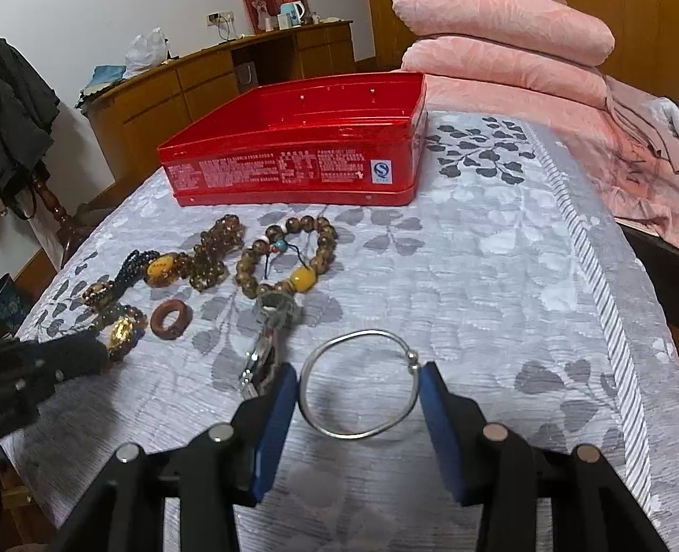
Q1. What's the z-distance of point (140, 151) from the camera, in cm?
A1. 133 centimeters

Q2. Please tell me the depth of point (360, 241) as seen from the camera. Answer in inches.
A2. 9 inches

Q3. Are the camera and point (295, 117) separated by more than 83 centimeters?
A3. No

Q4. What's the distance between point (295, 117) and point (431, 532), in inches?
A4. 19 inches

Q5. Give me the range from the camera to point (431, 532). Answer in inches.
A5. 4 inches

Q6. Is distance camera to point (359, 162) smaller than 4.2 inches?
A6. No

